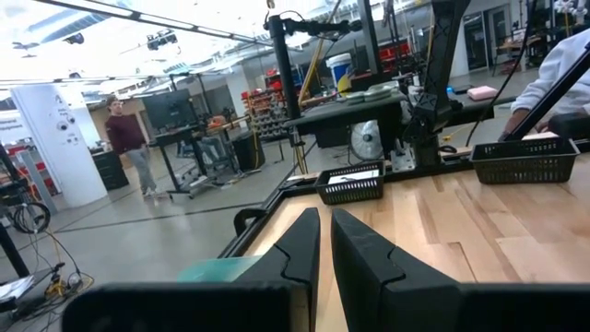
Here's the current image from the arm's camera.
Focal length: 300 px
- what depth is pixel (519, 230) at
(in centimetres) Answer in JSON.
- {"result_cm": 40.8}
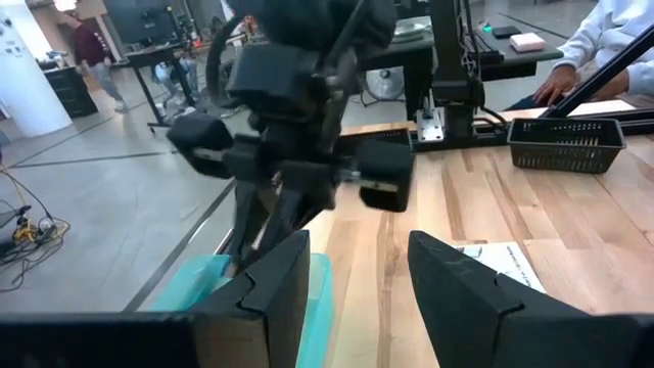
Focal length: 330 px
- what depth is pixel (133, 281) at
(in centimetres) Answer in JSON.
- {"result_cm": 181.3}
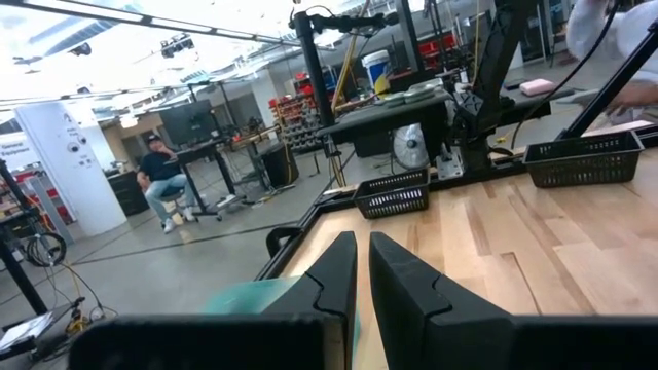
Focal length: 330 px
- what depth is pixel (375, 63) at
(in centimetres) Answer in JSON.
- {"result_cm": 140.8}
